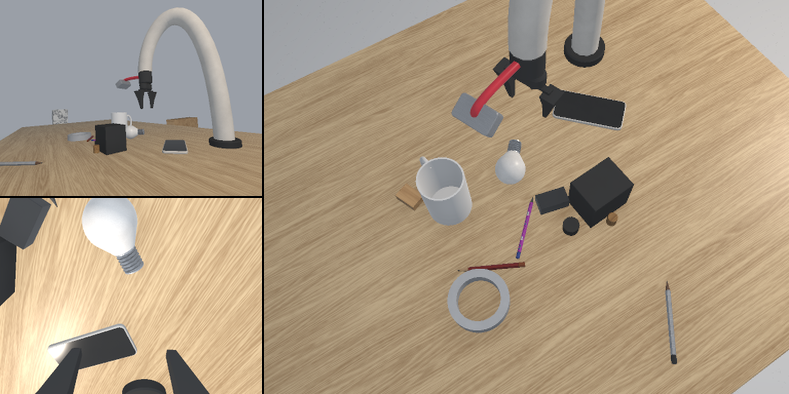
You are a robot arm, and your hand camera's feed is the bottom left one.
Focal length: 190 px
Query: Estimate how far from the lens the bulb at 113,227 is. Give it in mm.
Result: 168 mm
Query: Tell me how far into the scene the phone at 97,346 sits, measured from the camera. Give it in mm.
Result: 317 mm
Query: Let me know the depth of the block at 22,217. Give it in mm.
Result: 188 mm
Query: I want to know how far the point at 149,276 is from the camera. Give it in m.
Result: 0.259 m
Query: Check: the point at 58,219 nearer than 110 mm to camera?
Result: no
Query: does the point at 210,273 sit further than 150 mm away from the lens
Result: yes
